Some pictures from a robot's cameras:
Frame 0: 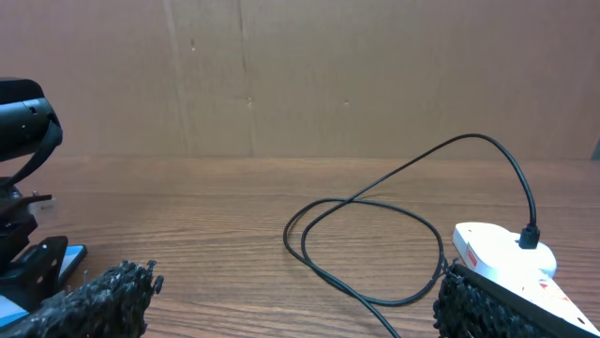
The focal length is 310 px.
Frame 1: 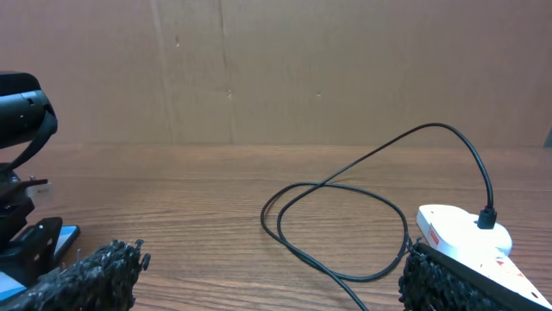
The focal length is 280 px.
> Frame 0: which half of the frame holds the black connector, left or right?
Right
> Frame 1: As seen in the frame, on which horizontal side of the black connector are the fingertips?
Left
